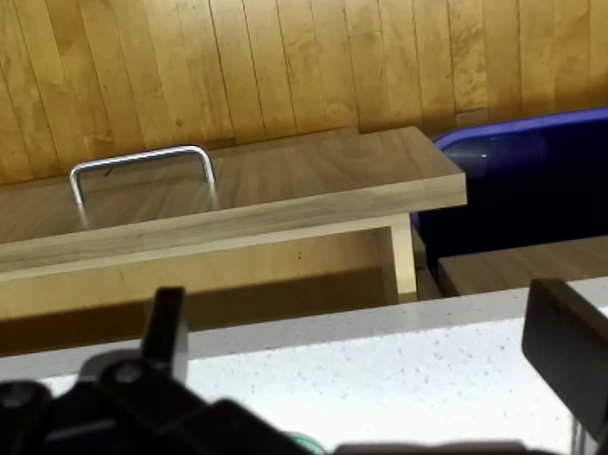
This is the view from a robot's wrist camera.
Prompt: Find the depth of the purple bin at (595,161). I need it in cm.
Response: Roughly 75.2 cm.

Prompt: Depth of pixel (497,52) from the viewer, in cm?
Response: Roughly 116.2 cm.

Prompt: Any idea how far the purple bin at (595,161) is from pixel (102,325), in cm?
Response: Roughly 56.9 cm.

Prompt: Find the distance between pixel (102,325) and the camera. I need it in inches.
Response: Roughly 21.0 in.

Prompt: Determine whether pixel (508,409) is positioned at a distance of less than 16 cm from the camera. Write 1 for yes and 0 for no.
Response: 0

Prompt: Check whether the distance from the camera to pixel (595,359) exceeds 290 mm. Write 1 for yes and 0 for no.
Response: 0

